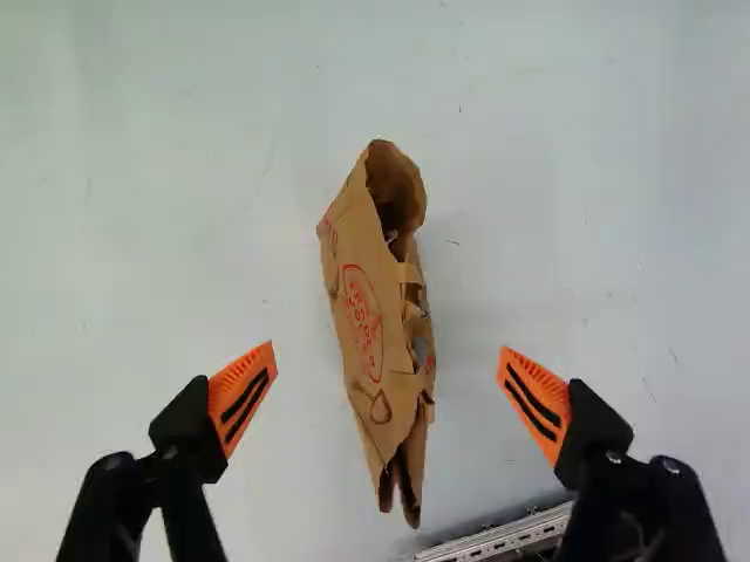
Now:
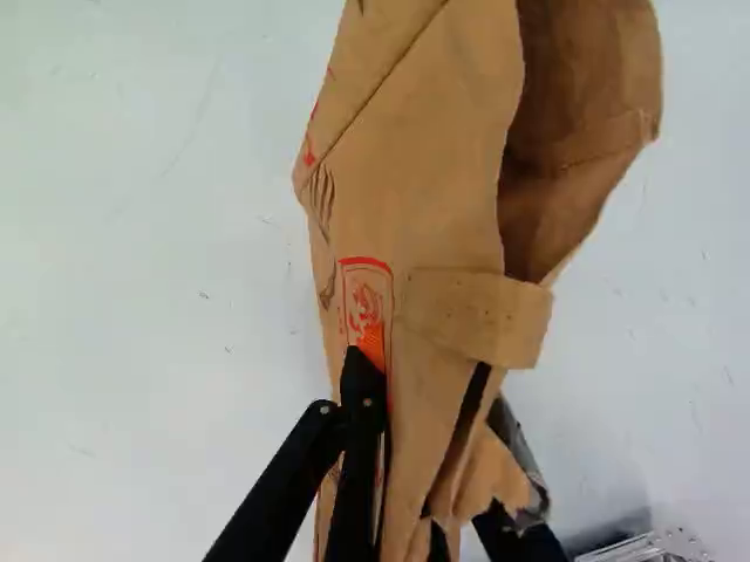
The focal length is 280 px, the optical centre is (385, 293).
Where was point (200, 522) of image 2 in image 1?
[254, 482]
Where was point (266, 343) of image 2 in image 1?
[308, 335]
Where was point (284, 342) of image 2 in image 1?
[321, 334]
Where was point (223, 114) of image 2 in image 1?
[280, 173]
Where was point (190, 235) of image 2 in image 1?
[255, 257]
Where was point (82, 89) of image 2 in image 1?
[178, 156]
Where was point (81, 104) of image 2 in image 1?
[178, 167]
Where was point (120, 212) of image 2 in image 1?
[205, 242]
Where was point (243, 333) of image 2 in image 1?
[291, 327]
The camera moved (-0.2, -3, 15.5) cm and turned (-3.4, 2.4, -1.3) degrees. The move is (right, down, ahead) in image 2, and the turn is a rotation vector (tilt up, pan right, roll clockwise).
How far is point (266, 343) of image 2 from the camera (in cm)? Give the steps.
In image 1: (308, 335)
Lens distortion: small
Without the rotation = (308, 335) rotated by (3.4, -2.4, 1.3) degrees = (295, 317)
Parallax in x = 295 - 266 = 29 px
Pixels from centre = 295 - 385 = -90 px
Depth = (focal length * move right - pixels from centre * move ahead) / parallax = (280 * (-0.2) - (-90) * 15.5) / 29 = (-56 - (-1395)) / 29 = 1339 / 29 = 46.2 cm
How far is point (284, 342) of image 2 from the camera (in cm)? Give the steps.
In image 1: (321, 334)
Lens distortion: small
Without the rotation = (321, 334) rotated by (3.4, -2.4, 1.3) degrees = (308, 316)
Parallax in y = 316 - 342 = -26 px
Pixels from centre = 316 - 293 = 23 px
Depth = (focal length * move down - pixels from centre * move ahead) / parallax = (280 * (-3) - 23 * 15.5) / (-26) = (-840 - 356.5) / (-26) = -1196.5 / (-26) = 46.0 cm
